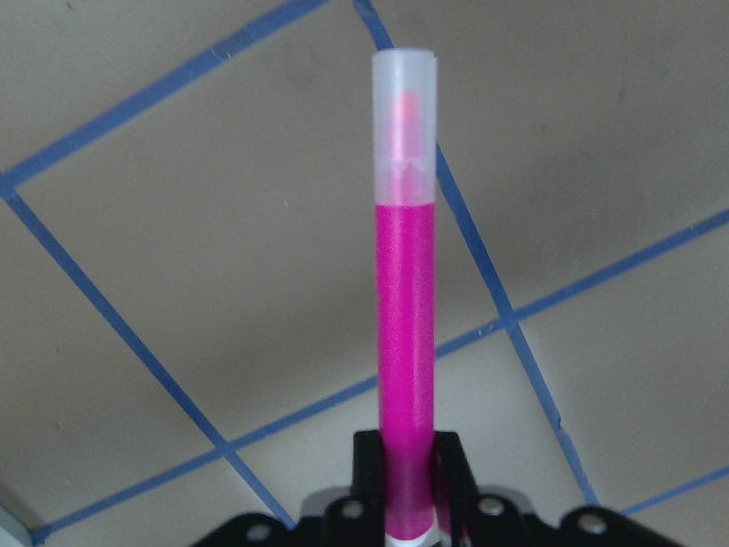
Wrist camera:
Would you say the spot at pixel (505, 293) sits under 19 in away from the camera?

yes

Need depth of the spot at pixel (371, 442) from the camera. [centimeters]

14.8 cm

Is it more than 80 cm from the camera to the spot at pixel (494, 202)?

no

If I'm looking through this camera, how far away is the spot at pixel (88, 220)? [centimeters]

32.9 cm

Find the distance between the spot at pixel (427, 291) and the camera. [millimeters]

135 mm

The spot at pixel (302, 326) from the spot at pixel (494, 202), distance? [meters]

0.154 m

